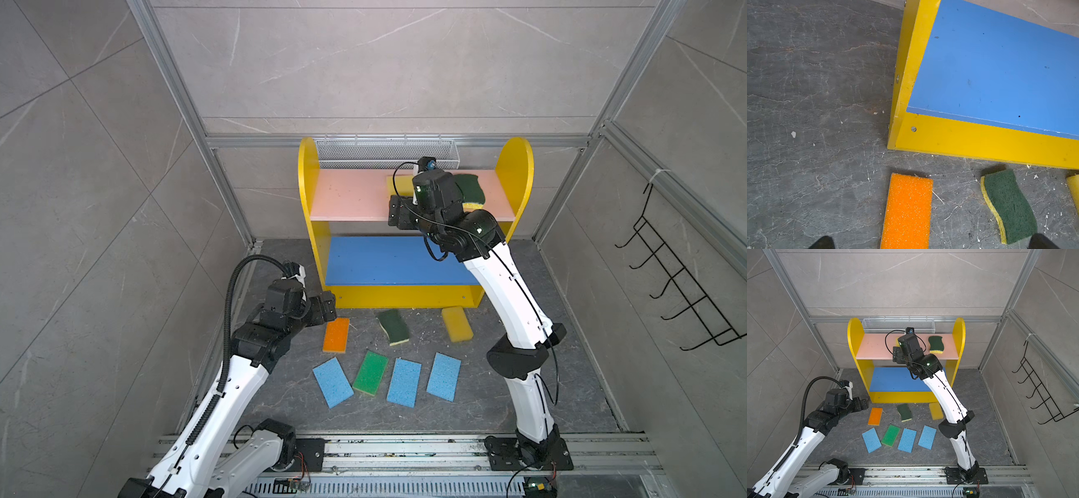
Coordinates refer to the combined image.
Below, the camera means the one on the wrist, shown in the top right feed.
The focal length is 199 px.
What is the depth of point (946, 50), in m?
0.271
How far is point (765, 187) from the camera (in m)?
0.281
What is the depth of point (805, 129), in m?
0.323
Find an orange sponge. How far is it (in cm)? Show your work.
Location: (907, 218)
Endpoints: (885, 217), (930, 223)
Size in the image = √((930 - 885)² + (223 - 217)²) = 45 px
True size ≈ 6.8 cm
Distance from the camera = focal length × true size / size in the image = 199 × 6.8 / 45 = 30.1 cm
